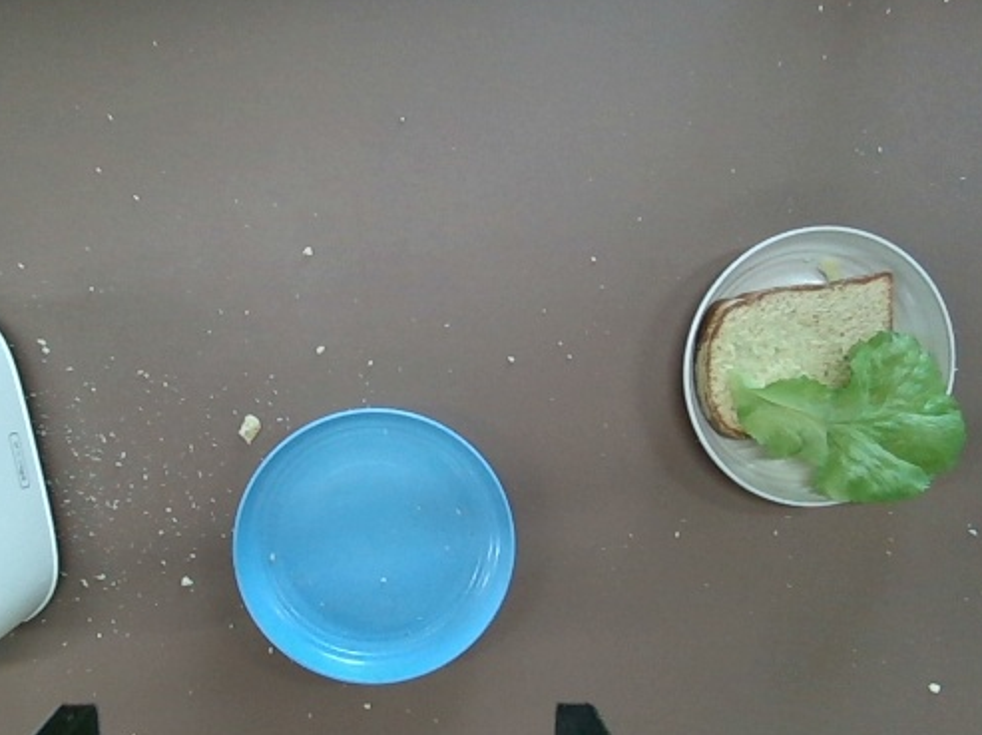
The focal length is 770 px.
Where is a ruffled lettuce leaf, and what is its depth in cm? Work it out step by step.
Position in the image: (879, 435)
Endpoints: (769, 454), (952, 397)
Size in the image = √((952 - 769)² + (454 - 397)²) = 192 px
Physical size ≈ 13.3 cm
Depth = focal length × physical size / size in the image = 770 × 13.3 / 192 = 53.3 cm
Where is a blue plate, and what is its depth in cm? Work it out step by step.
Position in the image: (375, 524)
Endpoints: (275, 644), (471, 448)
Size in the image = √((471 - 275)² + (644 - 448)²) = 277 px
Physical size ≈ 19.6 cm
Depth = focal length × physical size / size in the image = 770 × 19.6 / 277 = 54.5 cm
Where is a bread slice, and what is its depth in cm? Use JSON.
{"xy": [767, 335], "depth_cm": 53.8}
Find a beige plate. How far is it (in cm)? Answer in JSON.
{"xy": [799, 255], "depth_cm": 54.9}
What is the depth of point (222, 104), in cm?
53.0
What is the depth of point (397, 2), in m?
0.529
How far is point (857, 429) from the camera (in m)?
0.532
